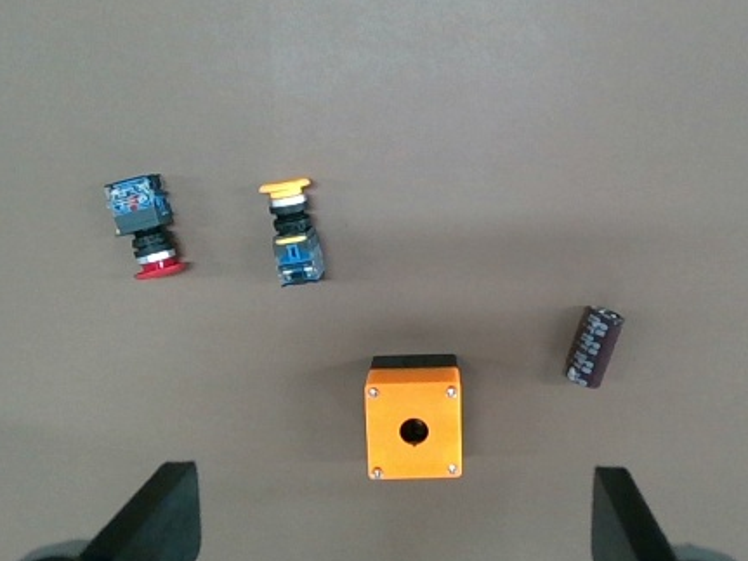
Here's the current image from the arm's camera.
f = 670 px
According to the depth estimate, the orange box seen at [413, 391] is 50.7 centimetres from the camera.
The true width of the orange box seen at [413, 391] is 7.1 centimetres.
